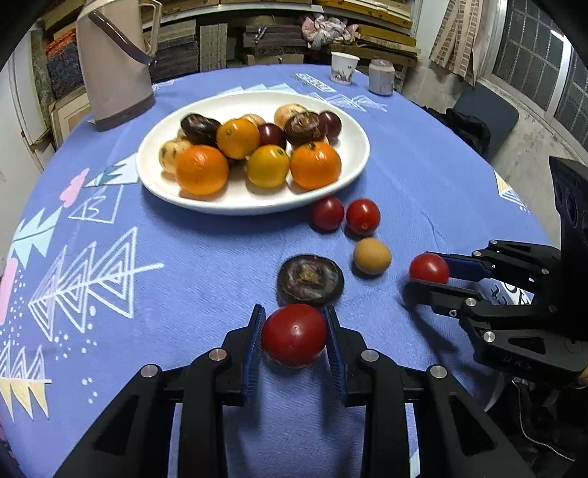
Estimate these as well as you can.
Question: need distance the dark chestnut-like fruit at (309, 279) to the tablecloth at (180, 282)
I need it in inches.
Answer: About 3.7 inches, straight-line.

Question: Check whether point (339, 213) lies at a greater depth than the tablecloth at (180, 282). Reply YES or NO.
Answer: YES.

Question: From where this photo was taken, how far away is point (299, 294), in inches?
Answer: Somewhere near 5.3 inches.

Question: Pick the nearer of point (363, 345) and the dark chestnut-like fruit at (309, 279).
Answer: Point (363, 345), by the look of it.

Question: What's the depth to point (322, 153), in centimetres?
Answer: The camera is 18.1 centimetres from point (322, 153).

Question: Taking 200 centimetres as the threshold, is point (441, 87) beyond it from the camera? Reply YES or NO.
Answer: NO.

